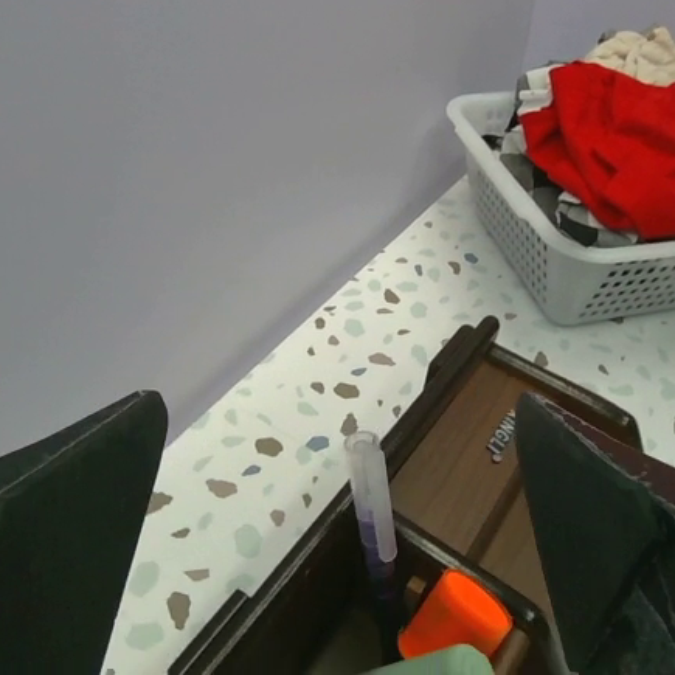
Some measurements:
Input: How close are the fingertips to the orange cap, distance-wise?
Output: approx. 9.2 cm
